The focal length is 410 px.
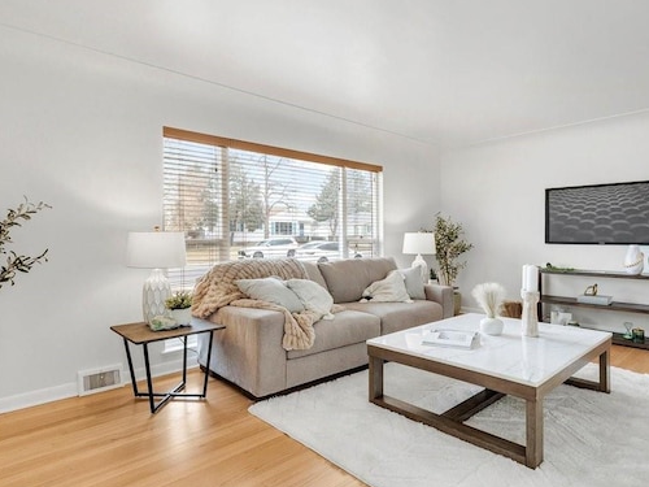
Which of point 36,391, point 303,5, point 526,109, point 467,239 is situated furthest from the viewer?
point 467,239

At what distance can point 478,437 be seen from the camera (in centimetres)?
215

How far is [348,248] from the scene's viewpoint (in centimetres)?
499

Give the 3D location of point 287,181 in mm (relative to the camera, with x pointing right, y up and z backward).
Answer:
(-390, 655, -4345)

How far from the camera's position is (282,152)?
4220 millimetres

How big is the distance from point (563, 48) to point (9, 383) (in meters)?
4.34

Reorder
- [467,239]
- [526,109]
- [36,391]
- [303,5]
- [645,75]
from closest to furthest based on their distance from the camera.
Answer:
1. [303,5]
2. [36,391]
3. [645,75]
4. [526,109]
5. [467,239]

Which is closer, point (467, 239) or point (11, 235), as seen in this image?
point (11, 235)

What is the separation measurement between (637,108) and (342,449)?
14.4 feet

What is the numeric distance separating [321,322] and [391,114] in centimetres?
250

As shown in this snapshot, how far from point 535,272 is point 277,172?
8.54ft

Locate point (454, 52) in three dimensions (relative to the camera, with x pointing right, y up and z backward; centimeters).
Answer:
(92, 135, -292)

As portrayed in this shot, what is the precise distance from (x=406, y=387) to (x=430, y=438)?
2.42ft

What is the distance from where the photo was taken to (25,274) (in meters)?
2.74

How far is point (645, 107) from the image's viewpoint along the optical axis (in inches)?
161

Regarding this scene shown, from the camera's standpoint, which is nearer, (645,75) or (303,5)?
(303,5)

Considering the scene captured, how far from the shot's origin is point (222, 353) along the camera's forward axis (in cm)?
306

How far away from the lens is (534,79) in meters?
3.42

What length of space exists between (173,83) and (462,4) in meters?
2.28

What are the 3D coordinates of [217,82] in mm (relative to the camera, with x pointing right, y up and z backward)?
(-914, 1373, -3529)

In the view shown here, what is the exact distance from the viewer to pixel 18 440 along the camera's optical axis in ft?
7.48

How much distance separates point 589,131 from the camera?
4681 millimetres
